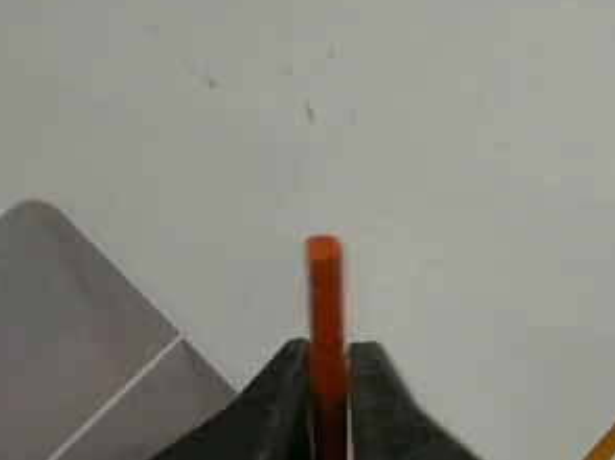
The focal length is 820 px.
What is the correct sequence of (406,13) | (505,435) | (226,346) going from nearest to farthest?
(505,435) → (226,346) → (406,13)

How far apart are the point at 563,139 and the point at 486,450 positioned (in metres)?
0.140

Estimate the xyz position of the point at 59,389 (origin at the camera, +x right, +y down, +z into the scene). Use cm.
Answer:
(-7.8, 5.1, 26.3)

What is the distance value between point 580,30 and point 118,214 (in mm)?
224

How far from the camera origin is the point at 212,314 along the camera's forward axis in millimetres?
330

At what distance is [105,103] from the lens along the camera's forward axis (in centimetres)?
38.7

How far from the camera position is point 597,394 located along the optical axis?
0.295 metres

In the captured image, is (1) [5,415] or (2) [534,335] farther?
(2) [534,335]

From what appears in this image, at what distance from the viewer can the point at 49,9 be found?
41.8 centimetres

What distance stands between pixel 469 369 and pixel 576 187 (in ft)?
0.302

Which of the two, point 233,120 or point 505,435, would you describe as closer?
point 505,435

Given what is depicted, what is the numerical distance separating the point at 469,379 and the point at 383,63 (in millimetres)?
154

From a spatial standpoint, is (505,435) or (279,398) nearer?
(279,398)

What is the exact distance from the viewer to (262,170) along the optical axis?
359 mm

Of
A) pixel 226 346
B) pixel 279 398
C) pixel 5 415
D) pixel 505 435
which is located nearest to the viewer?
pixel 279 398

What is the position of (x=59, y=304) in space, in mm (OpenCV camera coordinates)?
(-69, 21, 233)

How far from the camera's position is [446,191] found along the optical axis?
343 mm

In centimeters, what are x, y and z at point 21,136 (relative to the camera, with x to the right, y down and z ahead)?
(-12.9, -4.2, 38.4)

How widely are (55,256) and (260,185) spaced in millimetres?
147

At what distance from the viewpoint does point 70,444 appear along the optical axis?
0.644 feet

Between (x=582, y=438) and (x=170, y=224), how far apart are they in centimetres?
18.7

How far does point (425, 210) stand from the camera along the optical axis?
34.0 centimetres

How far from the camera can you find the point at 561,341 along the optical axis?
1.004 feet
